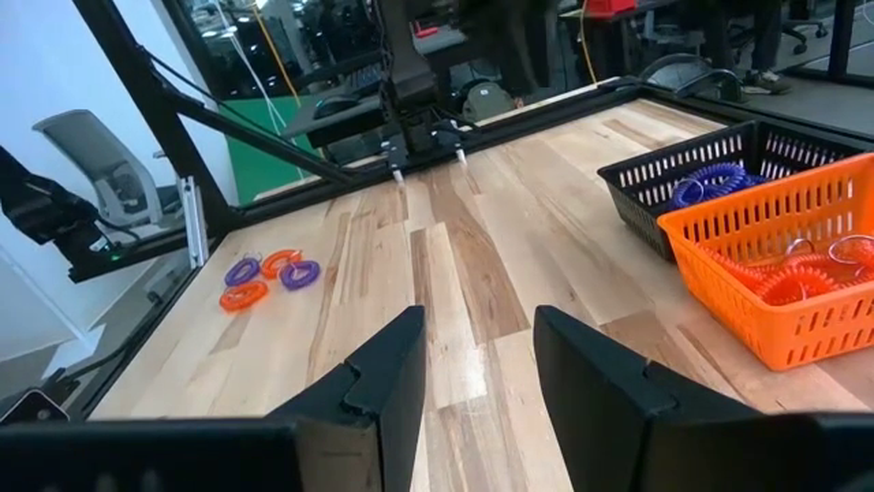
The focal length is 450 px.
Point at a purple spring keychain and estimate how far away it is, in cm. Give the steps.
Position in the image: (298, 274)
Endpoints: (283, 282), (317, 265)
Apparent size = √((317 - 283)² + (282 - 265)²) = 38 px
Physical size ≈ 4.2 cm
Depth = focal length × physical size / apparent size = 450 × 4.2 / 38 = 49.7 cm
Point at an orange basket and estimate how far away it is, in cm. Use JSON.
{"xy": [814, 205], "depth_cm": 30.4}
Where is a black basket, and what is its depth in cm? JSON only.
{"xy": [774, 151], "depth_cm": 38.0}
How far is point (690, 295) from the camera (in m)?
0.31
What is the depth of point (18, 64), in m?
2.42
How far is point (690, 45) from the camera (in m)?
2.79
